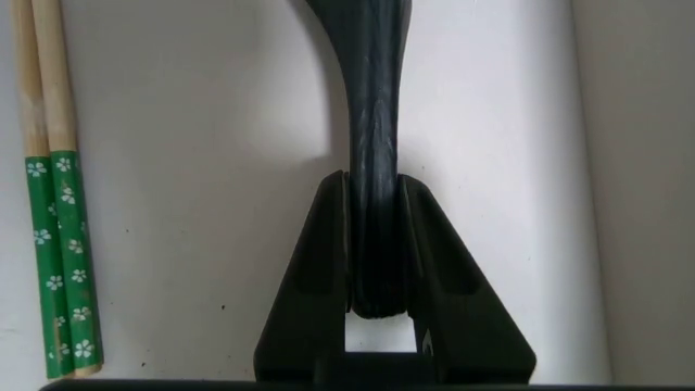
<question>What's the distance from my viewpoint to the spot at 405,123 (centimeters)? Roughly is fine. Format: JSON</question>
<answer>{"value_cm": 14}</answer>
